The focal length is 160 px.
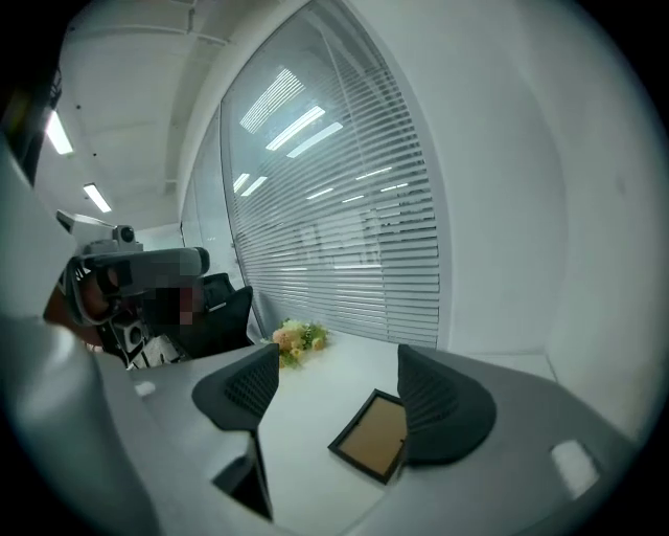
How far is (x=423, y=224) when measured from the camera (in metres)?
0.348

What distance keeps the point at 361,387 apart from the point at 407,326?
222 mm

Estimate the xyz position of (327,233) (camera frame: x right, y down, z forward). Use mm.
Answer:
(-21, -107, 521)

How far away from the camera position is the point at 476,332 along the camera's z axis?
0.964 feet

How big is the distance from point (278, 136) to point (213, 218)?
1.031m

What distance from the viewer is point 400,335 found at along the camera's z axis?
44.8 centimetres

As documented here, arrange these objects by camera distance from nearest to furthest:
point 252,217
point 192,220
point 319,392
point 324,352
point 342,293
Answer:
point 319,392 → point 324,352 → point 342,293 → point 252,217 → point 192,220

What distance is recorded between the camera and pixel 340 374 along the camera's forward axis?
36.7 centimetres

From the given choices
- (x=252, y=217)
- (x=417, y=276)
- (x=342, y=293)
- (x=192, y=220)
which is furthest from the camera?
(x=192, y=220)

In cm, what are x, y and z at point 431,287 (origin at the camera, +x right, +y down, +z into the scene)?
(25.3, 5.5, 37.1)

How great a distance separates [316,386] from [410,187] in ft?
1.791

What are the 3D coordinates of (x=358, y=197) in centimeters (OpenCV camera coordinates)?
(6.9, -19.8, 43.0)

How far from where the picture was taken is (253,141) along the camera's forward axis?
63.1 cm

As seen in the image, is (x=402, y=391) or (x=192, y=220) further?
(x=192, y=220)

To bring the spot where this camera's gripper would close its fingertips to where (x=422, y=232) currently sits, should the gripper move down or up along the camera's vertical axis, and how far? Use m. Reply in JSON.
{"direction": "up", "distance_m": 0.135}

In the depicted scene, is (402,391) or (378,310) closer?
(402,391)

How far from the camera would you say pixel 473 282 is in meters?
0.284

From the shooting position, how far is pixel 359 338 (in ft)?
1.645

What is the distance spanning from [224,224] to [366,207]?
108.5 centimetres

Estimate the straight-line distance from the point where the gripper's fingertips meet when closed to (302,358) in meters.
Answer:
0.424

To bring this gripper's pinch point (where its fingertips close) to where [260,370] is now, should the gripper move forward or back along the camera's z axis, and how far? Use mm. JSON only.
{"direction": "back", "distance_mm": 39}

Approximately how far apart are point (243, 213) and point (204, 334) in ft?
2.312

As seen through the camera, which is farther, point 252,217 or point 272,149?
point 252,217

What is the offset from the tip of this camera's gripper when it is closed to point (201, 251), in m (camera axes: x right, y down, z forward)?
(-0.103, -0.065, 0.002)

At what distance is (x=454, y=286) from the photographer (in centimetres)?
31.2

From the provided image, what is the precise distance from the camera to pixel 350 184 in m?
0.431

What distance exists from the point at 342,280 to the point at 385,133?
457 mm
